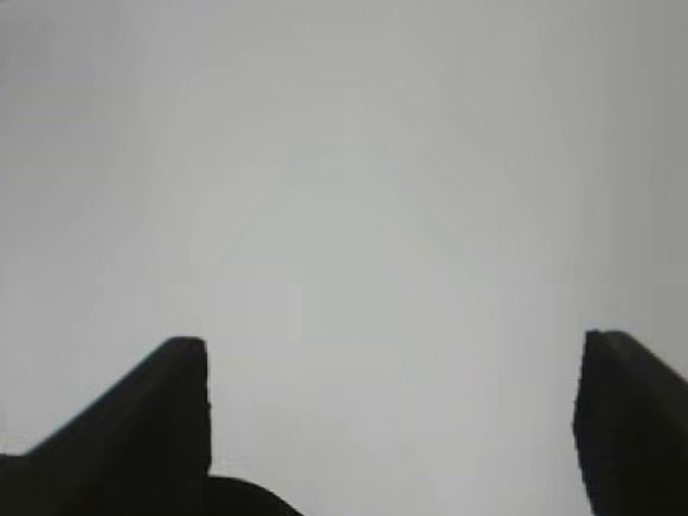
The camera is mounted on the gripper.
I'd like to know the distance between the surface at 584,26 and the surface at 263,52. Answer in inches. Roughly is fine. Write numbers in words.
six inches
How far away does the surface at 584,26 sit from the point where this was shot, in inches? Roughly is fine. Write numbers in words.
twelve inches
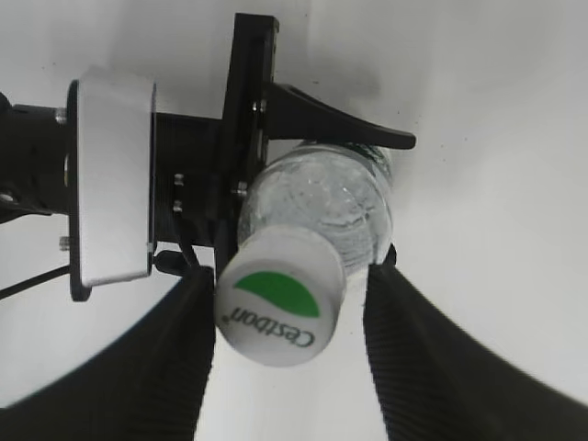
I'd like to know the distance between the cap at 277,309 and the surface at 434,136. Answer in inches. Roughly is fine. Write numbers in words.
seven inches
How far away does the surface at 280,340 sit from the point where this was shot, in inches? Roughly is fine. Write numbers in words.
four inches
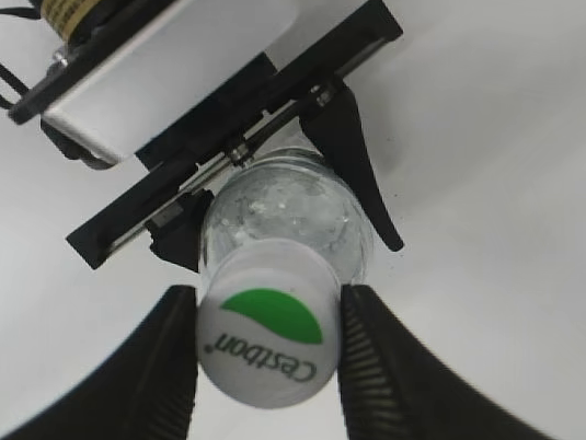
I'd like to know the distance between the surface at 536,212 and the white cap at 268,340. Answer in inches. Roughly is fine. Write numbers in words.
eight inches
How far away does the white cap at 268,340 sit from the point where this was shot, in inches? Roughly is fine. Write numbers in words.
four inches
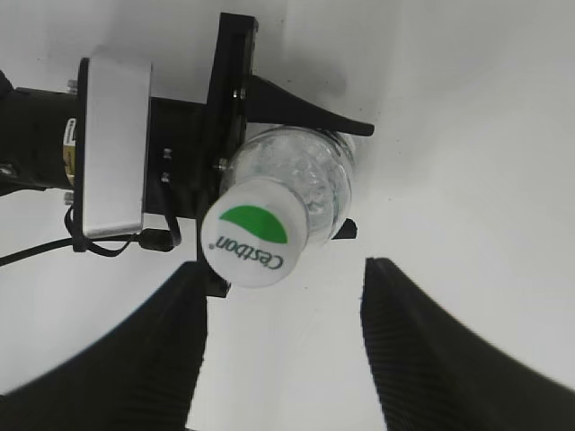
I'd like to know the distance between the surface at 357,287 and the cap at 253,232. Answer in inches. Roughly is fine. Write numbers in words.
eight inches
How far away does the surface at 357,287 sit from the point where this was shot, in inches? Roughly is fine. Write numbers in words.
twelve inches
